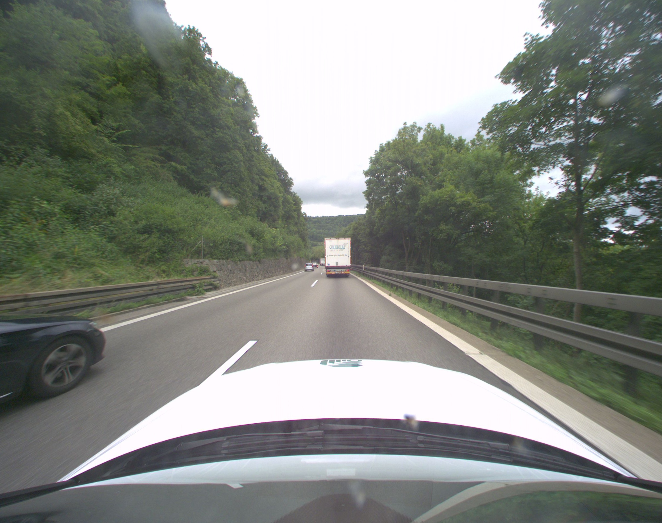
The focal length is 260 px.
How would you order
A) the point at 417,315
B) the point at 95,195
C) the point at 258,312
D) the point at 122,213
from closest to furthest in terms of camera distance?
the point at 417,315 < the point at 258,312 < the point at 122,213 < the point at 95,195

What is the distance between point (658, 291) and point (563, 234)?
3.43 metres

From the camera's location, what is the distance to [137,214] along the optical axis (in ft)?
41.7

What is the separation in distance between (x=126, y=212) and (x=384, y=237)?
1347 inches

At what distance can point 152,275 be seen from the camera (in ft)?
39.0

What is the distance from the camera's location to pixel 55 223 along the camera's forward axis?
32.6 feet

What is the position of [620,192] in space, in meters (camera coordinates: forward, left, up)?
(10.23, -11.93, 2.81)

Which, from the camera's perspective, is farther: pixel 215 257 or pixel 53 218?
pixel 215 257

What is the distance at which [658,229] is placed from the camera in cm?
1004

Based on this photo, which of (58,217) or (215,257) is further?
(215,257)

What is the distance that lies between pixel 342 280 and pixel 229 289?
10.2 metres

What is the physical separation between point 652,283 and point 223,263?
728 inches

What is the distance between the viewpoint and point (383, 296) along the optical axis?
11.5 m

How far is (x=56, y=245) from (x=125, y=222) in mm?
3025

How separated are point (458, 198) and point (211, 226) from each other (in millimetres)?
15055

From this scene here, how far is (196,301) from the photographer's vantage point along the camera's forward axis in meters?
10.3

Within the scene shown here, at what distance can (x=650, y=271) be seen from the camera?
6.91 m

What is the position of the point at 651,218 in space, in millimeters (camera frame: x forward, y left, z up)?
(9820, -12690, 1688)

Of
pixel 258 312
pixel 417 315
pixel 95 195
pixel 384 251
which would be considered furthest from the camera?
pixel 384 251

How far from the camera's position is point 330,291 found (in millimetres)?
13673

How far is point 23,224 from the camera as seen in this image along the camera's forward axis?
887 cm

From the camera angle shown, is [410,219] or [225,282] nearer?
[225,282]

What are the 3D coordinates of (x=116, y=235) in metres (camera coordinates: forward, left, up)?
(12.19, 9.92, 1.20)
